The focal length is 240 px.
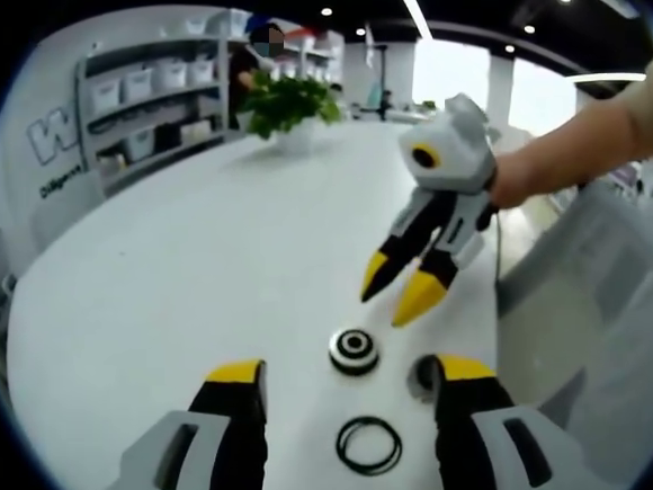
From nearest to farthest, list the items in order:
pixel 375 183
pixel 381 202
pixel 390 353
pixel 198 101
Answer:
pixel 390 353
pixel 381 202
pixel 375 183
pixel 198 101

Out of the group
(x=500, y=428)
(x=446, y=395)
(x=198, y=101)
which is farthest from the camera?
(x=198, y=101)

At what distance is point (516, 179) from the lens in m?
0.18

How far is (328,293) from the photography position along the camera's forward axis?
26.4cm

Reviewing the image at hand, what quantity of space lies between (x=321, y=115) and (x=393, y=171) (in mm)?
318

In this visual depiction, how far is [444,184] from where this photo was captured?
0.19 metres

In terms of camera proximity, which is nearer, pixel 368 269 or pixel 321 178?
pixel 368 269

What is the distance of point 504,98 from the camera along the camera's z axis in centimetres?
311.4

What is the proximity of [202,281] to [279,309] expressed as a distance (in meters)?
0.12

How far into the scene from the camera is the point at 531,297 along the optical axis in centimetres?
20.7

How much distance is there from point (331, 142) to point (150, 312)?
0.90 metres

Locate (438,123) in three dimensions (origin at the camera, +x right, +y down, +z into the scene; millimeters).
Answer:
(88, -98, 159)

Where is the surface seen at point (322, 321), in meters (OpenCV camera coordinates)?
(-0.005, 0.077, 0.232)

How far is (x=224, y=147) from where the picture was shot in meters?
1.05

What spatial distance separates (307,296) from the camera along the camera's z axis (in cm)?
26.0

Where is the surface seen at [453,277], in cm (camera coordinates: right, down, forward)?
(10.1, 2.6, 17.1)

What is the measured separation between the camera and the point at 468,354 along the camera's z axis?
0.601ft

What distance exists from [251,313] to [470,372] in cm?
21.7

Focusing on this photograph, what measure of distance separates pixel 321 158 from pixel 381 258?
1.926 ft

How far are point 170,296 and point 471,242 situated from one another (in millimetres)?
339

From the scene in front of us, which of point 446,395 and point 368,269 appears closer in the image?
point 446,395

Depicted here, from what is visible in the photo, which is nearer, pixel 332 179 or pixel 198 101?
pixel 332 179

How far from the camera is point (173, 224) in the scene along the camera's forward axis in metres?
0.42
